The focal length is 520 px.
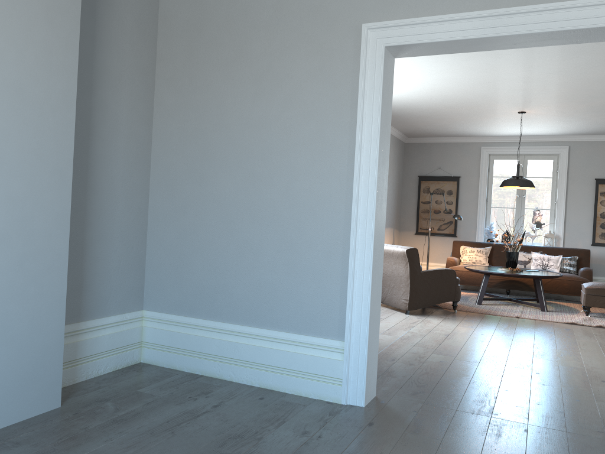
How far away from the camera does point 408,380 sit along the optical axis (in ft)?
11.7

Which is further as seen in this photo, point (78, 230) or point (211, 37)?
point (211, 37)

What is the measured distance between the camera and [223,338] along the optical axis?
3.39 metres

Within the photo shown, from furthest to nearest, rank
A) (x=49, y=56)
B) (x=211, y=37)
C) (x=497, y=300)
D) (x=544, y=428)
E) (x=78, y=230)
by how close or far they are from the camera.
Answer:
(x=497, y=300) → (x=211, y=37) → (x=78, y=230) → (x=544, y=428) → (x=49, y=56)

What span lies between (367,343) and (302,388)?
49cm

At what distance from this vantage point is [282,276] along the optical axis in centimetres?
325

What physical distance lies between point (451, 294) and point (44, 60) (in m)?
5.18

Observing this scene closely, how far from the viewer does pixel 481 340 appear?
195 inches

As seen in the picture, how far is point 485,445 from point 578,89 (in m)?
4.99

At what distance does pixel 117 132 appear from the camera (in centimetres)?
340

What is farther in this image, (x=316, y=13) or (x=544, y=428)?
(x=316, y=13)

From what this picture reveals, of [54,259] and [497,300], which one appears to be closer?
[54,259]

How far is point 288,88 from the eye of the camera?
10.7 feet

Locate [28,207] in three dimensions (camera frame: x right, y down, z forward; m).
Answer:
(-1.32, -0.08, 2.53)

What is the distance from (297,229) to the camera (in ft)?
10.5

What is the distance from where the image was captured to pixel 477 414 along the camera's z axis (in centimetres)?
299

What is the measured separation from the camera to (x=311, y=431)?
262 cm

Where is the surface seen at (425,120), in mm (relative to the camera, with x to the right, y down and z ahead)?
(1971, -1650, 8422)

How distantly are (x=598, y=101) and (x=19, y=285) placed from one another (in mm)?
6774

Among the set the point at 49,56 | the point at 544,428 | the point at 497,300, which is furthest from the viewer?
the point at 497,300

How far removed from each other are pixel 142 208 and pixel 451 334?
3.22m

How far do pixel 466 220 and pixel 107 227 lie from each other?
7694 millimetres

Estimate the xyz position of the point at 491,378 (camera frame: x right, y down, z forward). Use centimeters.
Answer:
(134, 110, 372)
